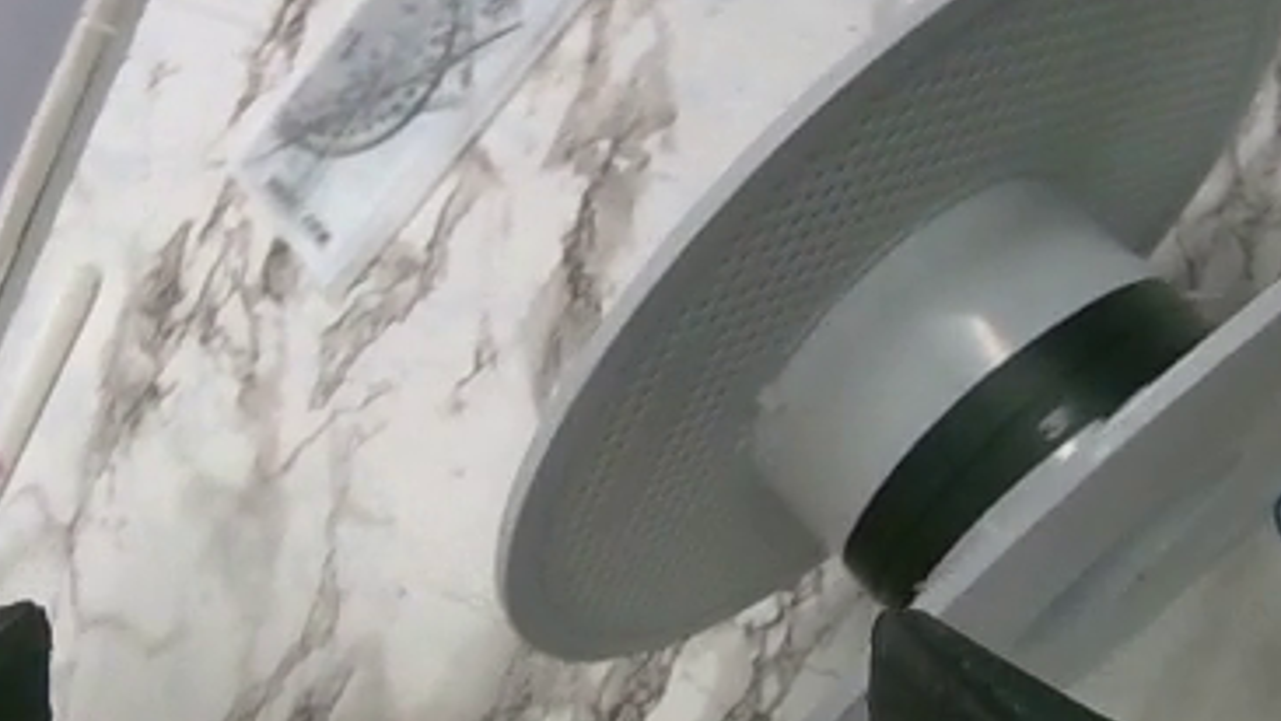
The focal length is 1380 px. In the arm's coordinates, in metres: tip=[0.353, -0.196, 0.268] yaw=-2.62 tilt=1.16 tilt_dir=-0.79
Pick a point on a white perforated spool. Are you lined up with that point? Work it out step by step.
White perforated spool: pixel (1093, 57)
Spot straight below the gripper: (965, 715)
Offset right in the image ≈ 0.059 m
Offset up in the image ≈ 0.106 m
Image right, in the arm's axes = (cos(yaw), sin(yaw)) = (cos(-2.62), sin(-2.62)) = (-0.867, -0.498)
Image up, in the arm's axes = (-sin(yaw), cos(yaw)) = (0.498, -0.867)
Move = offset right * image right + offset up * image up = 0.059 * (-0.867, -0.498) + 0.106 * (0.498, -0.867) = (0.002, -0.121) m
Goal = tip + move = (0.353, -0.196) + (0.002, -0.121) = (0.355, -0.317) m
Distance to move = sqrt(0.002^2 + (-0.121)^2) = 0.121 m
Lined up (within 0.02 m)? 0.121 >= 0.02, so no
